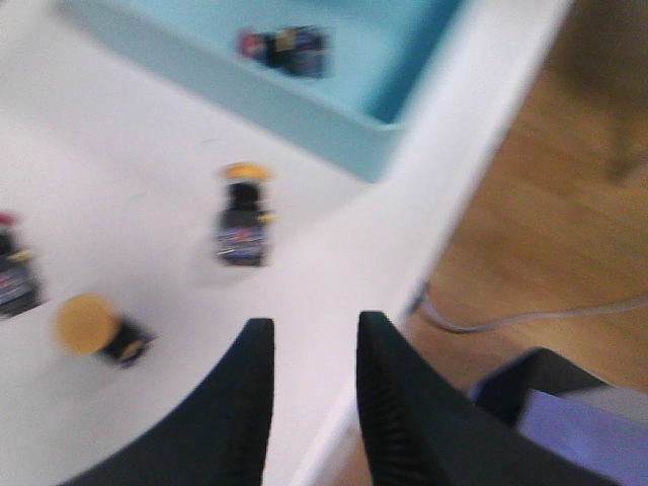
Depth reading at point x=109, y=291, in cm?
39 cm
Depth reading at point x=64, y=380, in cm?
37 cm
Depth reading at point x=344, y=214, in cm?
42 cm
